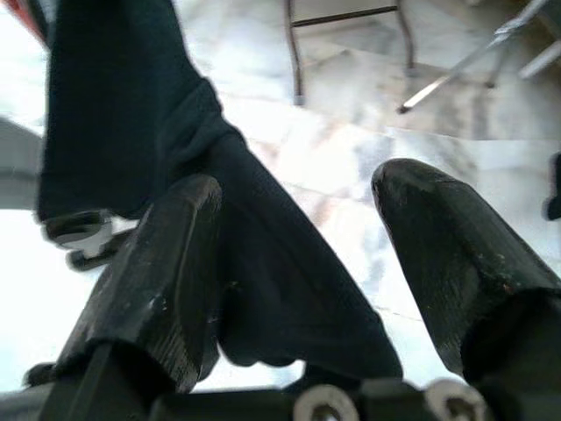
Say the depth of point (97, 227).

Looks like 491 mm.

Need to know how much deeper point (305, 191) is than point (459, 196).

909 mm more distance.

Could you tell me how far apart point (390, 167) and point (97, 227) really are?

It comes to 489 mm.

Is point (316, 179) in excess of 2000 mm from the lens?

No

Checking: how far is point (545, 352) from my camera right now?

Estimated at 61 mm.

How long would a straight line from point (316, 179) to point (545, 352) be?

Just about 939 mm.

